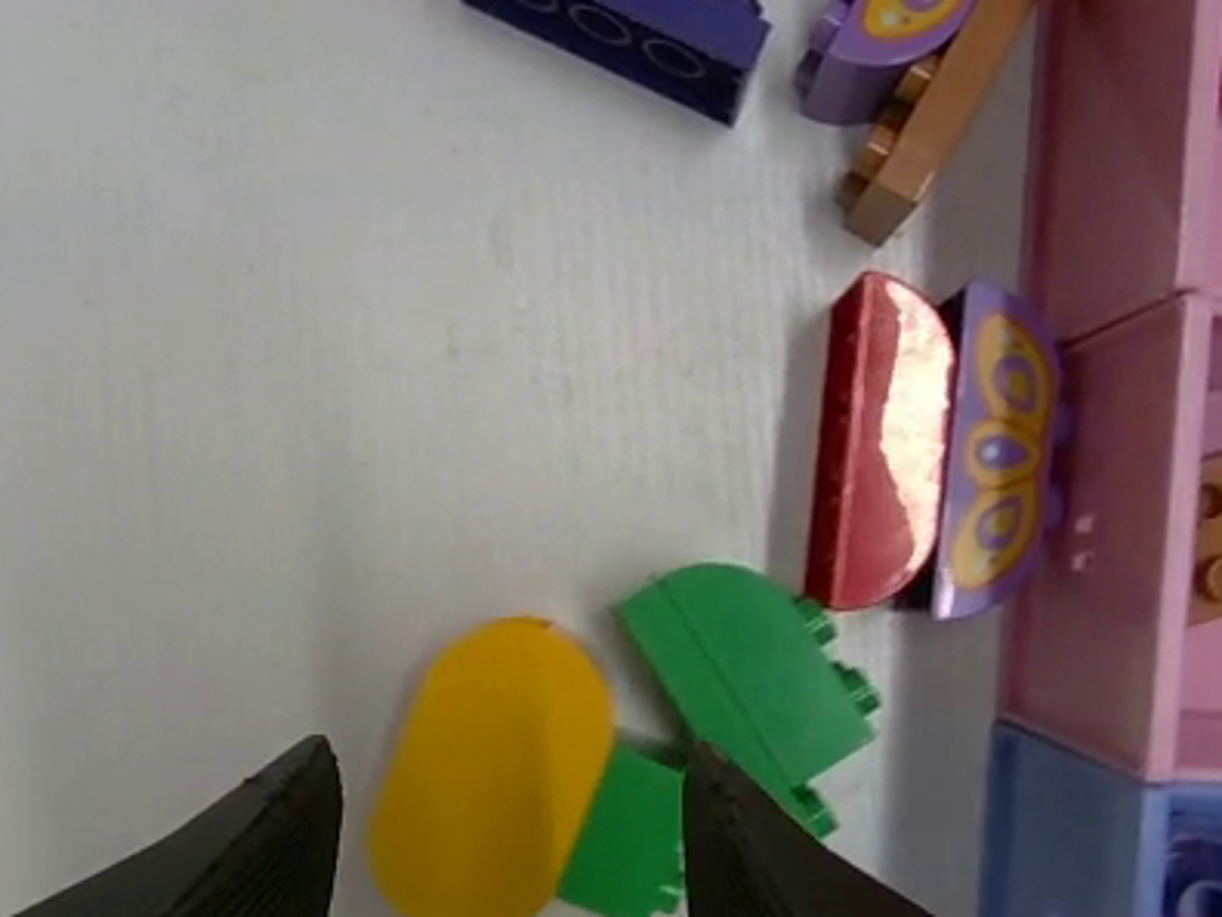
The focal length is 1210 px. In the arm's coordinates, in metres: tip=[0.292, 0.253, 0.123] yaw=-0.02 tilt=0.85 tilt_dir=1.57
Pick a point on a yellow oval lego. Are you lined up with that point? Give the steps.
Yellow oval lego: pixel (489, 779)
Where the gripper would land if lowered straight down: (532, 706)
Offset right in the picture ≈ -0.009 m
Offset up in the picture ≈ -0.014 m
Picture right, in the arm's axes = (cos(yaw), sin(yaw)) = (cos(-0.02), sin(-0.02)) = (1.000, -0.020)
Picture up, in the arm's axes = (-sin(yaw), cos(yaw)) = (0.020, 1.000)
Move = offset right · picture right + offset up · picture up = -0.009 · (1.000, -0.020) + (-0.014) · (0.020, 1.000) = (-0.009, -0.014) m
Target = tip + move = (0.292, 0.253) + (-0.009, -0.014) = (0.283, 0.239) m
Distance to move = √((-0.009)² + (-0.014)²) = 0.017 m
Lined up (within 0.02 m)? 0.017 < 0.02, so yes
